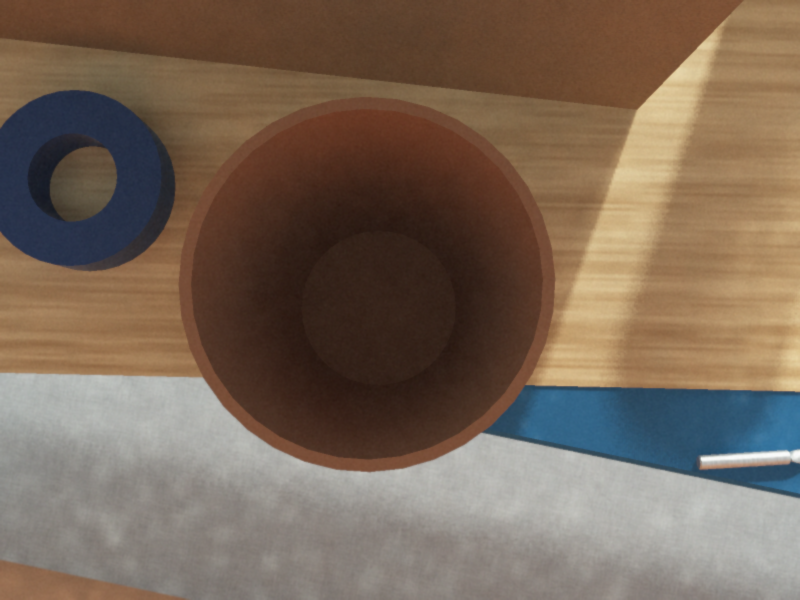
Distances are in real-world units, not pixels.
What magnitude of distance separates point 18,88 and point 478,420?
0.23 meters

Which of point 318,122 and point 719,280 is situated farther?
point 719,280

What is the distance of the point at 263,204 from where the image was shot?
23.3 cm

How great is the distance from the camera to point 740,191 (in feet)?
1.04

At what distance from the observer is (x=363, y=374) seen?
0.31m

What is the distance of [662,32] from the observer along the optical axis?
24.7 cm

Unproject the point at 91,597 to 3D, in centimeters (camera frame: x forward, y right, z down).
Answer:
(94.3, -34.8, 33.6)

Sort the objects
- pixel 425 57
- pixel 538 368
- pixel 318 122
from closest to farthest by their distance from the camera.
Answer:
pixel 318 122
pixel 425 57
pixel 538 368

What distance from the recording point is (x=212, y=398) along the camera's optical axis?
1019 mm

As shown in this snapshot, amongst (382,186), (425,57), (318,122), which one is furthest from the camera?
(425,57)

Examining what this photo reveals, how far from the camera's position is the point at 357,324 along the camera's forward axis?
31.1 cm

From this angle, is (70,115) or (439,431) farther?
(70,115)

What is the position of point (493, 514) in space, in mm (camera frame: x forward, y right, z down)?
(1010, 113, 259)

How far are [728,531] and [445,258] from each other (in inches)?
33.62

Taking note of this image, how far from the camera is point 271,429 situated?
20.0cm

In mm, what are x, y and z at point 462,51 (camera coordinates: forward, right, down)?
(281, 21, -83)

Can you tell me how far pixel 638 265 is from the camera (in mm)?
316

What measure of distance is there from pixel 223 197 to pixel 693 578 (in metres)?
0.96

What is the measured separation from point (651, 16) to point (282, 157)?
113 millimetres

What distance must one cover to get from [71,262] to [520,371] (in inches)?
7.00

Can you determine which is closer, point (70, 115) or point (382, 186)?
point (382, 186)

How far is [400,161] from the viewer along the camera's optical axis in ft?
0.78

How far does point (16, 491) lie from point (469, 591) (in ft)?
1.84
